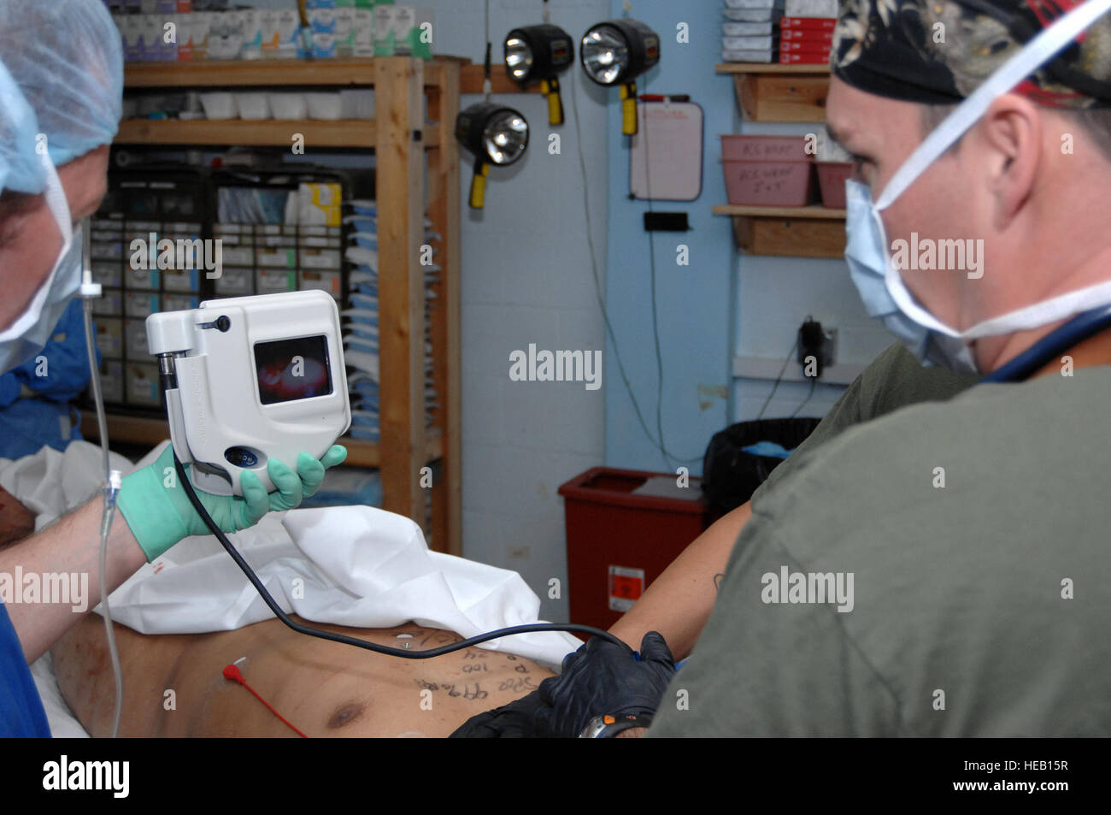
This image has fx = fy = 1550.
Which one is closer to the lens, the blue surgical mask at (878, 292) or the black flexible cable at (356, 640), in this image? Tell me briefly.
the blue surgical mask
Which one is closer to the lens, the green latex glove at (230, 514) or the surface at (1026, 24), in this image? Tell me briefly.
the surface at (1026, 24)
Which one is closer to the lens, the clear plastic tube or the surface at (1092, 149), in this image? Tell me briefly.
the surface at (1092, 149)
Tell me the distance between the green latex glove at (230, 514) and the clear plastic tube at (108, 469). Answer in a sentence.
The distance is about 4.4 in.
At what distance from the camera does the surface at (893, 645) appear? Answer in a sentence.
I'd estimate 34.2 in.
